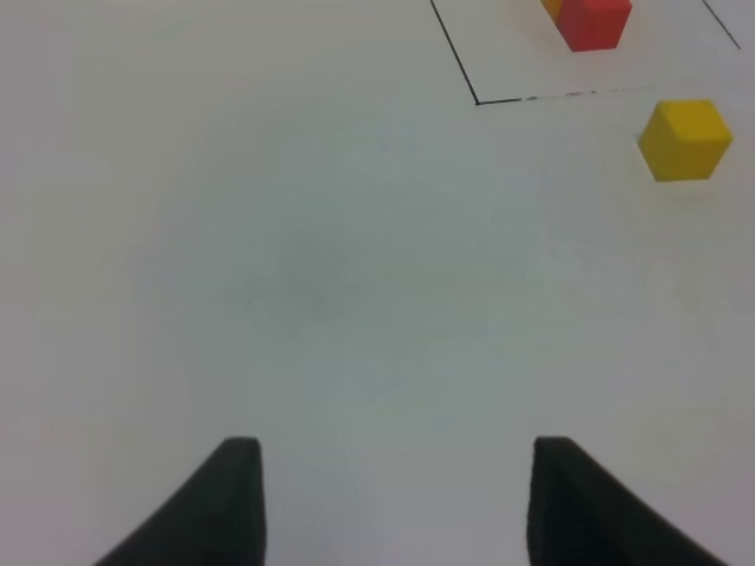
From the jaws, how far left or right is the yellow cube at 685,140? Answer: From here, 19.7 centimetres right.
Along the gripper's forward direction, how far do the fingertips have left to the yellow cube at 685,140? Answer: Close to 37.1 centimetres.
